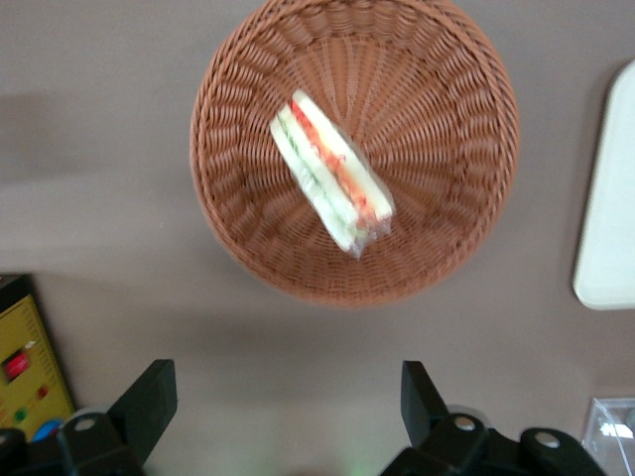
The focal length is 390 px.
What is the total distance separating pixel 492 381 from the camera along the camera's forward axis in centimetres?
49.8

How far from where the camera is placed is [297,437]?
542 mm

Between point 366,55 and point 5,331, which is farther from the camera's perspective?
point 5,331

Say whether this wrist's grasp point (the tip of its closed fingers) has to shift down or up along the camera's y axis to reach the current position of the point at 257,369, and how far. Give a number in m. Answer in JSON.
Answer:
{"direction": "down", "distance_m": 0.112}

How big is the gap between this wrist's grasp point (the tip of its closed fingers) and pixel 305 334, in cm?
32.0

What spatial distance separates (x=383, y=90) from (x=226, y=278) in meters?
0.266

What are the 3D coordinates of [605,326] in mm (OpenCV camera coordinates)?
(346, 101, 464)

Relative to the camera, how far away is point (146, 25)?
13.99 inches

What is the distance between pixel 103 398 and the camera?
522 millimetres

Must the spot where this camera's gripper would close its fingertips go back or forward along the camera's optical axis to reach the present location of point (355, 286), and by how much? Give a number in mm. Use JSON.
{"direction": "forward", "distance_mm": 243}

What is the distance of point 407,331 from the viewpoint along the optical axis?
473mm

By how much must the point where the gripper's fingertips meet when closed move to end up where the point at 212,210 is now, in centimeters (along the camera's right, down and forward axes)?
(-8.9, -8.3, 20.0)

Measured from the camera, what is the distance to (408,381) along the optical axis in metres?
0.134

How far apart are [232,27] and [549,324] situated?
48.0cm

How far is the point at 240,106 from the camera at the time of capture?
0.361 metres

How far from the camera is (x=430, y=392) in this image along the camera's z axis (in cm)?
12.1

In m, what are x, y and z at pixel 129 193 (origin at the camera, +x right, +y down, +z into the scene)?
(-0.207, -0.053, 0.415)

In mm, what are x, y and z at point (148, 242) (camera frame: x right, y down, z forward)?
(-195, -1, 436)

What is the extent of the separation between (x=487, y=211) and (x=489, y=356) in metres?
0.222

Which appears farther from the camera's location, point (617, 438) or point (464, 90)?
point (617, 438)

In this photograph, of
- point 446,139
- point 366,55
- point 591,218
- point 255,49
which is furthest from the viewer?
point 591,218

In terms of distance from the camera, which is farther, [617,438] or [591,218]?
[617,438]

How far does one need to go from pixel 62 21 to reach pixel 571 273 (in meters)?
0.585

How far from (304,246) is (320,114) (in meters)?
0.149

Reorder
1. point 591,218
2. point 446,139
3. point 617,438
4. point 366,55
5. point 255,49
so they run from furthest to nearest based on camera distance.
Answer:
point 617,438
point 591,218
point 446,139
point 366,55
point 255,49

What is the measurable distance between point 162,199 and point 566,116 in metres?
0.423

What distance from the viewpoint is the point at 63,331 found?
19.01 inches
